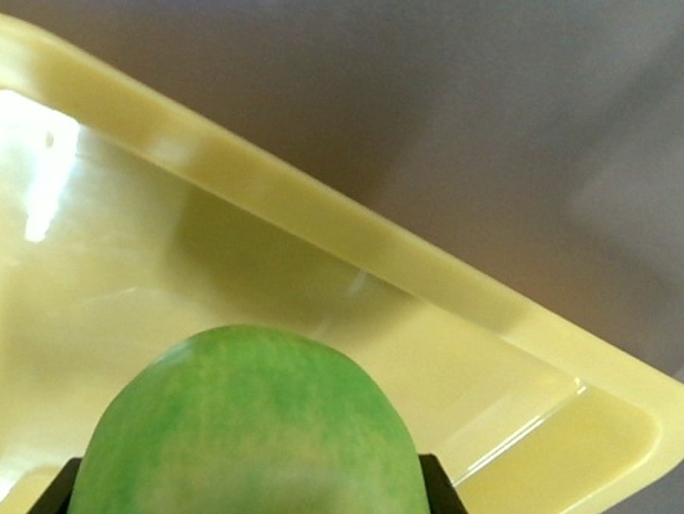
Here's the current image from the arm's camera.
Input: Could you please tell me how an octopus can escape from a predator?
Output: An octopus can release a cloud of ink and jet away while the predator is confused.
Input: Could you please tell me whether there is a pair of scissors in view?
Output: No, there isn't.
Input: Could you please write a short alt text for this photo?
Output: A rounded green object seen up close above a shiny yellow tray on a grey surface.
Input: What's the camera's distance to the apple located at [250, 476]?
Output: 0.101 metres.
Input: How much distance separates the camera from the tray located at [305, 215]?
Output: 0.132 metres.
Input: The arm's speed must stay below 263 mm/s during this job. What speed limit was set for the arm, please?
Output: 263 mm/s.
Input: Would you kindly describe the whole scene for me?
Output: A glossy yellow tray with a raised rim lies on a plain grey surface. A rounded green object fills the bottom of the view, with dark tips visible on either side of it. Light reflects off the tray, and soft shadows fall across the scene.
